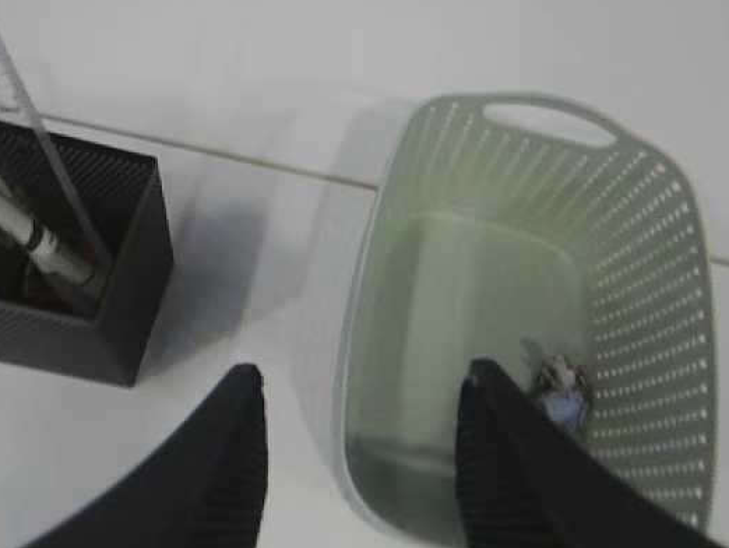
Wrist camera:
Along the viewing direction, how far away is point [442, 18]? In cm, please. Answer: 46.7 centimetres
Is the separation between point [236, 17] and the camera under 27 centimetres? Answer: no
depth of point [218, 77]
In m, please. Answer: 0.418 metres
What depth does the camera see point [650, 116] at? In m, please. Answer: 0.463 metres
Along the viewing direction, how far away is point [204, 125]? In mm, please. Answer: 404 millimetres
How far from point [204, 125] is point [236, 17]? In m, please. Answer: 0.087 metres
